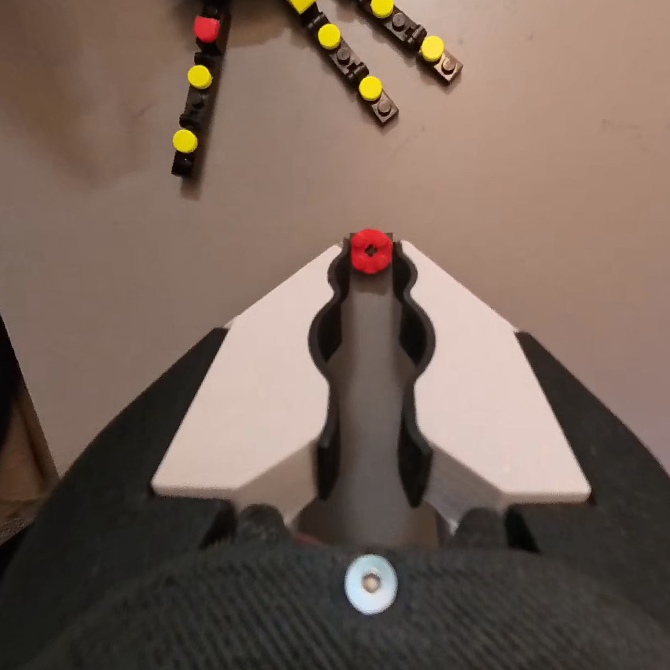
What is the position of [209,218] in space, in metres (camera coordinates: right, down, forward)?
(-0.047, -0.046, 0.168)

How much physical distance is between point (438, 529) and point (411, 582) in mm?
125

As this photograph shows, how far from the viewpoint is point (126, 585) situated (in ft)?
0.194

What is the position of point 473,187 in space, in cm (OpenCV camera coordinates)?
(5.3, -5.6, 15.3)

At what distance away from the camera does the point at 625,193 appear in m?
0.145

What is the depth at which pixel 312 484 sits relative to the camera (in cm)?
7.6

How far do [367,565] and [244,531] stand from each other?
0.017 m

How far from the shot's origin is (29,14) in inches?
6.57

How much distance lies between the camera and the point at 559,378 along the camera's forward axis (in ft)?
0.264

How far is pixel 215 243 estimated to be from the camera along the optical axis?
0.552ft

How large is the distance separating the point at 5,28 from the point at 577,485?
0.241 m

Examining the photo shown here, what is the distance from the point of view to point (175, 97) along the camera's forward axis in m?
0.164

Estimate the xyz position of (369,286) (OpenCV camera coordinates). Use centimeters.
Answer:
(1.4, -1.9, 16.2)

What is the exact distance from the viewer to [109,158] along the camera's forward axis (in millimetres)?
170

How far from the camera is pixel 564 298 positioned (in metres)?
0.153

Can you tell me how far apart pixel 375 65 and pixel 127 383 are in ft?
0.506
